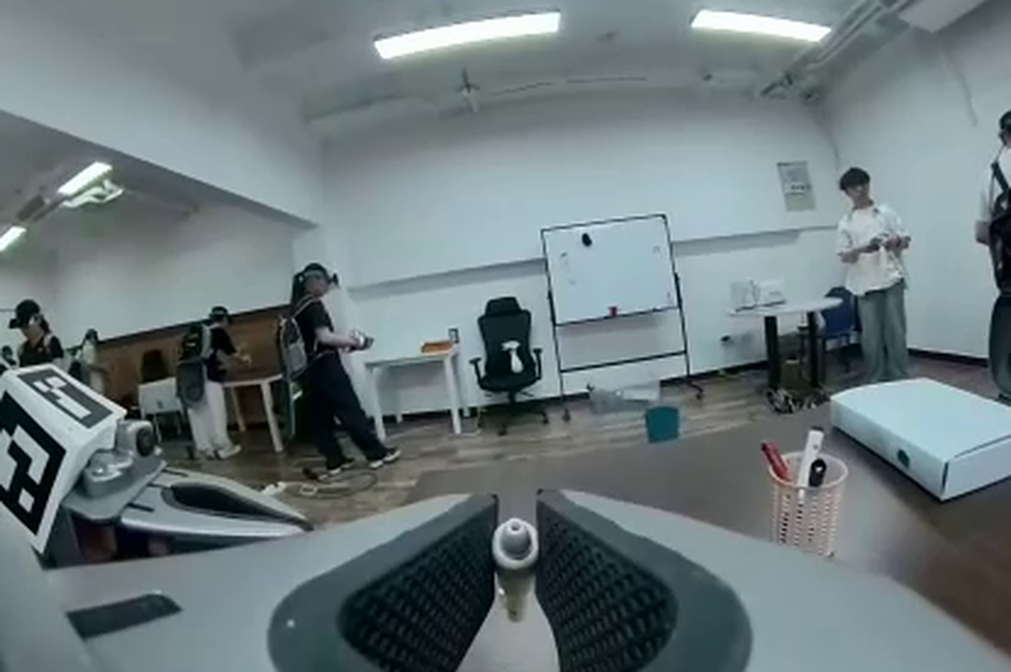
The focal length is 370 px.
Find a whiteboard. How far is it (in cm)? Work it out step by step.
Position in the image: (605, 266)
Edge pixels: (550, 277), (670, 261)
Size in the image = sqrt((670 - 550)^2 + (277 - 261)^2) = 121 px
True size: about 114.7 cm
Depth = focal length * true size / size in the image = 370 * 114.7 / 121 = 350.7 cm
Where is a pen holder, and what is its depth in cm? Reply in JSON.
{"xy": [805, 512], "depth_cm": 30.4}
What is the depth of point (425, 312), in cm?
355.2
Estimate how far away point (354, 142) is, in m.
3.437
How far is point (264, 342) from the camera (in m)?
3.543
